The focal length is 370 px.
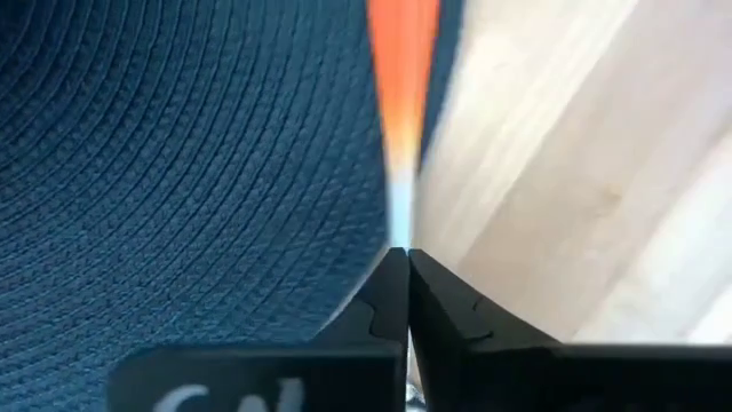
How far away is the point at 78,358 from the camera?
11.8cm

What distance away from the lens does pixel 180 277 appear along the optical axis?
113mm

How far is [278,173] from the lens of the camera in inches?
4.00

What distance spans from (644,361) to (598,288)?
0.09 m

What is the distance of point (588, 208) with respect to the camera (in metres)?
0.11

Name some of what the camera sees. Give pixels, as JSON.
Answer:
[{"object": "orange utensil", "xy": [404, 69]}]

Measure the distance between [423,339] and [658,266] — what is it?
8.3 centimetres

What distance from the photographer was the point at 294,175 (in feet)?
0.33

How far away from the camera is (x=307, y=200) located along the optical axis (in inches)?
4.06

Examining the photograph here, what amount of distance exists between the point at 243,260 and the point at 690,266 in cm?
13.5

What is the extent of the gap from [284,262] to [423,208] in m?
0.04

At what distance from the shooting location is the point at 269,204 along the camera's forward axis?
4.07 inches

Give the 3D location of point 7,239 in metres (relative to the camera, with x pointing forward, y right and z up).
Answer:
(0.112, -0.109, -0.012)

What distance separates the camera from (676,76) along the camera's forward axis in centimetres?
9.9

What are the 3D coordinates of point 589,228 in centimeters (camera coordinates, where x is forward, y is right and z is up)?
(10.7, 6.5, -0.8)
